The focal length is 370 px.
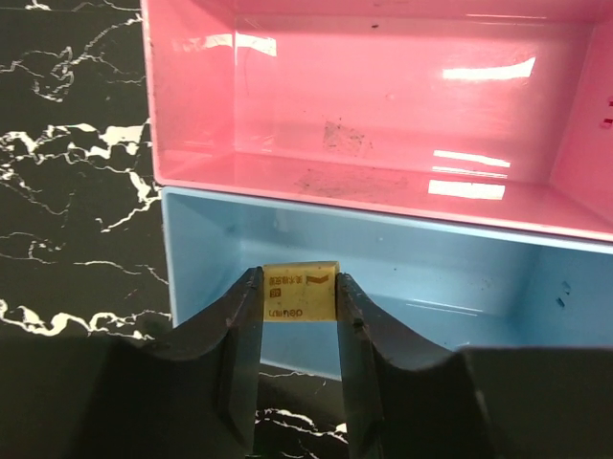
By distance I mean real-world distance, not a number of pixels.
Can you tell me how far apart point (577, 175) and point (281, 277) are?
0.417ft

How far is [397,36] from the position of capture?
0.17 meters

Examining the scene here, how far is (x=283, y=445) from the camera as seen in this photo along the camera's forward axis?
10.66 inches

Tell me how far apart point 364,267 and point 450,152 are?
75 millimetres

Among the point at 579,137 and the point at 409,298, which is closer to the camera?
the point at 579,137

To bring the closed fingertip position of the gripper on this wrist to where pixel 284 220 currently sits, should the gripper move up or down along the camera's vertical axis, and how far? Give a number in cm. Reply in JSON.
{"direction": "up", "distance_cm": 2.6}

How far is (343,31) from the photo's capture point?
173 mm

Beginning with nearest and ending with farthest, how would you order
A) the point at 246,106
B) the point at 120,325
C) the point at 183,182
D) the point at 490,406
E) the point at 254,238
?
the point at 490,406, the point at 183,182, the point at 246,106, the point at 254,238, the point at 120,325

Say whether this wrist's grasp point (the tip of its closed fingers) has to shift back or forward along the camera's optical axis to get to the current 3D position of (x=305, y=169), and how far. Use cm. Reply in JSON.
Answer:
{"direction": "forward", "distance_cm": 2.2}

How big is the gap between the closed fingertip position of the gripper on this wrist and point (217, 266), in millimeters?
68

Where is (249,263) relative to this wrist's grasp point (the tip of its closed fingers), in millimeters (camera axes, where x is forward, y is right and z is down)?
(77, -33, -1)

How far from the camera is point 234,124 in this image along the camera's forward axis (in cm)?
20.1

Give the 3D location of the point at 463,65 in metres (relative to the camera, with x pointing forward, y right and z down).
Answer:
(0.167, 0.070, -0.076)

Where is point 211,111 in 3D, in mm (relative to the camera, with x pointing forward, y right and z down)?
(181, -47, -59)

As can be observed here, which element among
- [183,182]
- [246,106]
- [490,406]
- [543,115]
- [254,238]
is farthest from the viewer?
[254,238]

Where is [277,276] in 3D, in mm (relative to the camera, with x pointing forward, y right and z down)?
(141, -11, 16)

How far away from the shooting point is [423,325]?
196 mm

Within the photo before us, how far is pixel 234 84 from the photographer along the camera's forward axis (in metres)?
0.19

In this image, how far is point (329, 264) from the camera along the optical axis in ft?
0.46

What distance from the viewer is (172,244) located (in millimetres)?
156

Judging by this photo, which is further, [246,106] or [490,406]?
[246,106]

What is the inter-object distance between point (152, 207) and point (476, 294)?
197mm

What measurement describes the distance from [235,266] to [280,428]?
0.433 ft

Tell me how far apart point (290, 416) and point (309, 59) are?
0.749 ft

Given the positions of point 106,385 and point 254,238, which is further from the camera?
point 254,238

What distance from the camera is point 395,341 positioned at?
0.266 ft

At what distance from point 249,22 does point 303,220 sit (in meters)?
0.10
